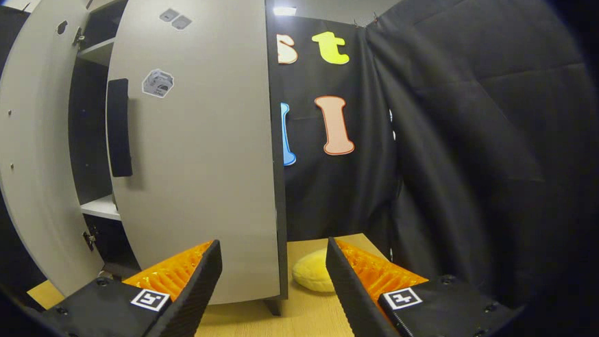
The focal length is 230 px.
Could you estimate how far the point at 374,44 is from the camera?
3.609 ft

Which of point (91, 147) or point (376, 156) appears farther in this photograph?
point (376, 156)

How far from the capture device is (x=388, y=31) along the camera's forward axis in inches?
37.55

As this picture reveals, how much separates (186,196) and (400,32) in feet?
4.167

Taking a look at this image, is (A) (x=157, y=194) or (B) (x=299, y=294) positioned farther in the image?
(B) (x=299, y=294)

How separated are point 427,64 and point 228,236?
105.9 cm

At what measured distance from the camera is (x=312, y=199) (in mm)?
1031

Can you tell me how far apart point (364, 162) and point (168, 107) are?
3.196 feet

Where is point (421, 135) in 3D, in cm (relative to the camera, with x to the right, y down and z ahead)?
(56.9, -16.0, 89.2)

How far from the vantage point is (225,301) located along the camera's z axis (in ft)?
1.119

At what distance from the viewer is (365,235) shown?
3.633 feet

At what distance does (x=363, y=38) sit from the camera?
1.165 m

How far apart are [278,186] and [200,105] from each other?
0.179 metres

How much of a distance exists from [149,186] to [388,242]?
46.68 inches

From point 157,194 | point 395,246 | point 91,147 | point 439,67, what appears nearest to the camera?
point 157,194

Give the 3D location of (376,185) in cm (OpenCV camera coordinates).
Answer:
(40.0, 10.6, 108.6)

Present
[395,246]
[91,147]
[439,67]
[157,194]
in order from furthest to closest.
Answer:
[395,246], [439,67], [91,147], [157,194]

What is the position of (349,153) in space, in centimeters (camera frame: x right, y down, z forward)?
(24.9, -8.2, 105.6)

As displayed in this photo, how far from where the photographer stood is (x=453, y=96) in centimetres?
67.9

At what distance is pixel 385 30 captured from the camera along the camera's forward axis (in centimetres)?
97.5

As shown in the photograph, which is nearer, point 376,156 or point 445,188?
point 445,188

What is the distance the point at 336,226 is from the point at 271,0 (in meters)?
1.069

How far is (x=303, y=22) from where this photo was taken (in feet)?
3.621
